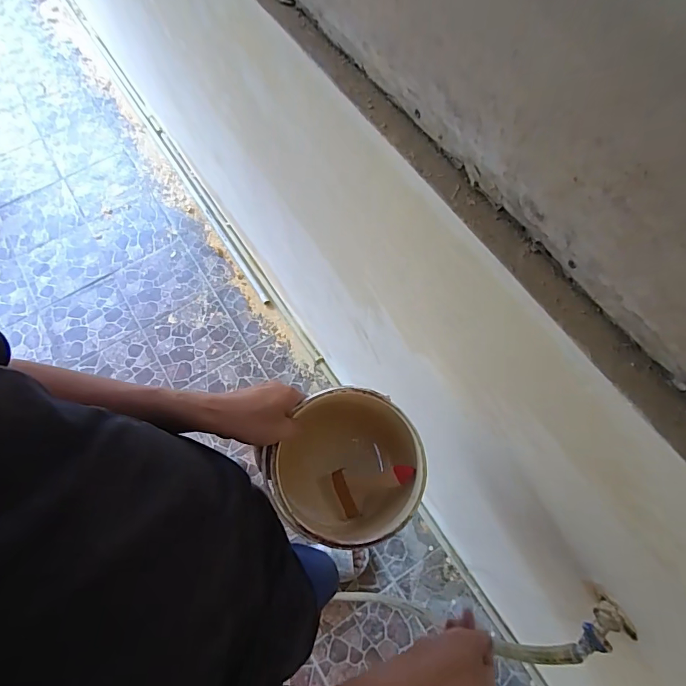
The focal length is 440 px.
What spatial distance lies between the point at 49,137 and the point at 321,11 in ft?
7.077

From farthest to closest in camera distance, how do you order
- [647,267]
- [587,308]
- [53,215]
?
[53,215] → [587,308] → [647,267]

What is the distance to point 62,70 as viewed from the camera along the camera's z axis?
7.316 ft

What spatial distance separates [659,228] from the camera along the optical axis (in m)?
0.278

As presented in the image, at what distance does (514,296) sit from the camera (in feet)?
1.274

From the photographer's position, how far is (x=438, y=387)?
68.7cm

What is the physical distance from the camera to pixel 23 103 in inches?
85.75

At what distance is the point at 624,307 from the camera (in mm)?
333

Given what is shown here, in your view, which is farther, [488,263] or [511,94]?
[488,263]

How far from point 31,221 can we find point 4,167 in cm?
41.4

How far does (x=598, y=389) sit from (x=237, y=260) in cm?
155.4

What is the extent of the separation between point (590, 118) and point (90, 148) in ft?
7.669

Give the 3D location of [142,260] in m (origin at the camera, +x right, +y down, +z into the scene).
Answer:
(-0.804, -0.331, 1.767)

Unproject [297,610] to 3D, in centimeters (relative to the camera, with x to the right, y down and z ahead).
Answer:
(-5.1, 29.9, 49.3)

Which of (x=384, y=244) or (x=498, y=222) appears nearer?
(x=498, y=222)

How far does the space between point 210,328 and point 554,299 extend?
1439 millimetres

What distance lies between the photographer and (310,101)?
1.713 feet

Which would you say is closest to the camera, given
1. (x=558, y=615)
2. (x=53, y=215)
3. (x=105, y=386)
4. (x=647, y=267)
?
(x=647, y=267)

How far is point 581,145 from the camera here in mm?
285

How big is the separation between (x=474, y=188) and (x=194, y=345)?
138.4 centimetres

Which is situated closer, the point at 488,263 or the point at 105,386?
the point at 488,263

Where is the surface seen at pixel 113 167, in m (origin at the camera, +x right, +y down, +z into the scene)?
(-1.026, -0.785, 1.970)

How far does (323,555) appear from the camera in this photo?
905 mm
